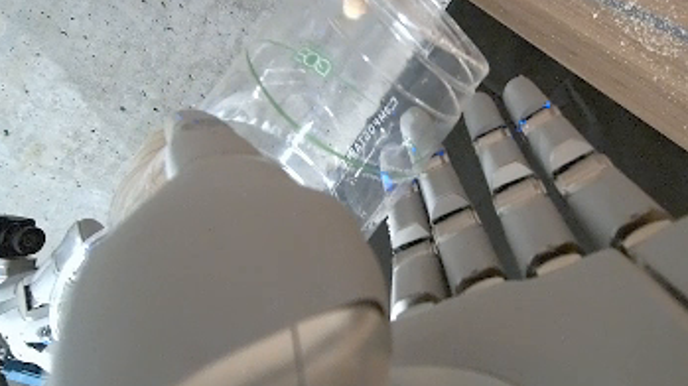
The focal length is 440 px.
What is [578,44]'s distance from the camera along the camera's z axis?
0.45 m

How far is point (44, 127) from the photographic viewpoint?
2.991 feet

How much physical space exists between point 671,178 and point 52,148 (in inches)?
41.31

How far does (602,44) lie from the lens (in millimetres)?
384

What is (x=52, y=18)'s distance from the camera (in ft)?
2.67

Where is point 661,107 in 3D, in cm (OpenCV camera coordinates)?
(31.6, -7.8, 39.0)

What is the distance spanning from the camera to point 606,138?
54.0 cm

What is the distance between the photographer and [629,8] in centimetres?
27.6

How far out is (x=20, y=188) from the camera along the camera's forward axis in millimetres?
969

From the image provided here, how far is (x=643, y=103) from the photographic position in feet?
1.41

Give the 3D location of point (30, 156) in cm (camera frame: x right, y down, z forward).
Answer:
(-58.4, -6.7, 93.9)

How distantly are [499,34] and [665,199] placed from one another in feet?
1.43

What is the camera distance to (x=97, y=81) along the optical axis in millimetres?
889

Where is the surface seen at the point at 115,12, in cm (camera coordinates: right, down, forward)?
(-39.0, -29.2, 82.9)
